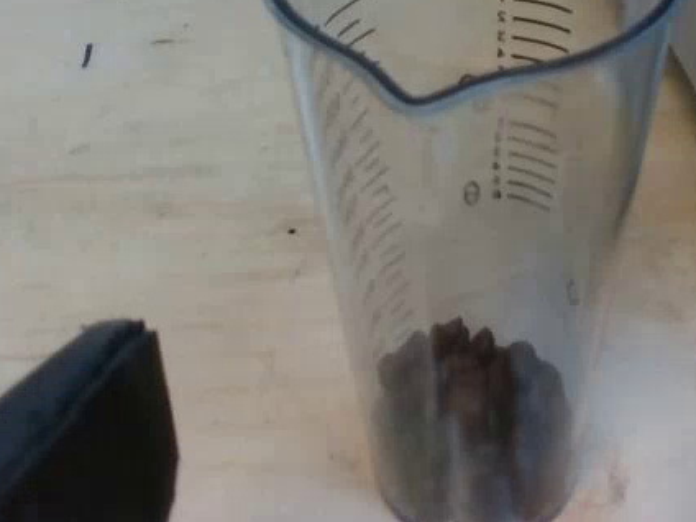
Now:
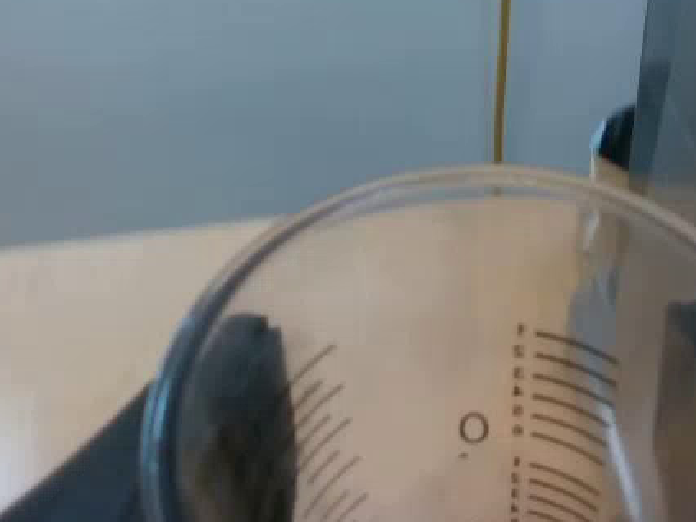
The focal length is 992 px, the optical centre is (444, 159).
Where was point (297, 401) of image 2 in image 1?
moved
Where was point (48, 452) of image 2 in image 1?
out of view
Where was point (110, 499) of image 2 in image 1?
on the gripper
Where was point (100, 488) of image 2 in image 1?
on the gripper
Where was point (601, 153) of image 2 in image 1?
out of view
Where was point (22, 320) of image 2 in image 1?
out of view
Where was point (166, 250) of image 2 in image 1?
out of view
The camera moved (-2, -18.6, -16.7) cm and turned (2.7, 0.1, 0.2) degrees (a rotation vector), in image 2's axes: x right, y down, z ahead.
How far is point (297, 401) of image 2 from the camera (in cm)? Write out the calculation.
In image 1: it moved, so can't triangulate
Estimated depth ≈ 10.4 cm
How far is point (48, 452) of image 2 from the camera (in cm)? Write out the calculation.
In image 1: out of view, so can't triangulate
Estimated depth ≈ 50.5 cm
